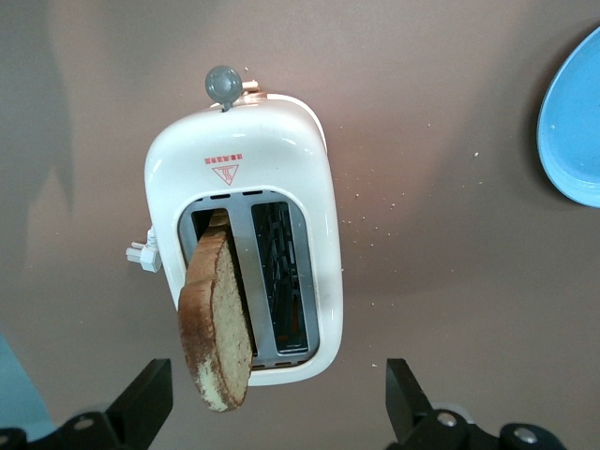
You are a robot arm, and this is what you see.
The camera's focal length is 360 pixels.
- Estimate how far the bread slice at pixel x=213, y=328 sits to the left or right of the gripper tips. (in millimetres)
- left 40 millimetres
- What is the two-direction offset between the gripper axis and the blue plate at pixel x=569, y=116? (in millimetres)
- right 287 millimetres / up 160 millimetres
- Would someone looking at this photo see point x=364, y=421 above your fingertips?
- no
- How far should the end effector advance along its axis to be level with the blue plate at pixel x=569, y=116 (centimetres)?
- 22.5 centimetres
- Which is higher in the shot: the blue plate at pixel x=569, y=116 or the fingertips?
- the blue plate at pixel x=569, y=116
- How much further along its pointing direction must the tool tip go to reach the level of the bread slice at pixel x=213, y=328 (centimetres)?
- 3.8 centimetres
